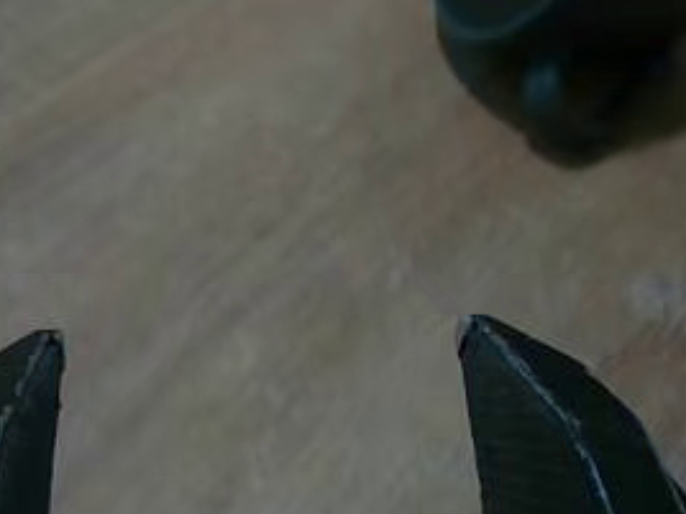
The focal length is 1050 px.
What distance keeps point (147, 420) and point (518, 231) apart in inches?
4.16

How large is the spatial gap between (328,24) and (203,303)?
114 millimetres

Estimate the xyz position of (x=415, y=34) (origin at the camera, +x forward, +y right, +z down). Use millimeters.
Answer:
(322, 22, -68)

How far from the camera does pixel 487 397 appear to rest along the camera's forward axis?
0.105 m

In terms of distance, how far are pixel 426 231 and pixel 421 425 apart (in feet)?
0.185

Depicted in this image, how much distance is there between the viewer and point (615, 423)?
8.8 cm

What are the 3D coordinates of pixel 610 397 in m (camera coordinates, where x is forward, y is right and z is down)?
(0.093, 0.022, 0.012)

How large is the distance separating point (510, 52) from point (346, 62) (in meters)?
0.050

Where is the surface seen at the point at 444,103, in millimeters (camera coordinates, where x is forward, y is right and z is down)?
(301, 28, -43)

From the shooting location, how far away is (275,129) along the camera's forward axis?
0.954 ft

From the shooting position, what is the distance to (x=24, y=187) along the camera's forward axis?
0.275 metres

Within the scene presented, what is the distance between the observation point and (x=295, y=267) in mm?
259

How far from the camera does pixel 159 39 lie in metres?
0.317

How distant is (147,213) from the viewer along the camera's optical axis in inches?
10.62

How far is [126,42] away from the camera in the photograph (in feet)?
1.038

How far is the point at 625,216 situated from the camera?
10.90 inches
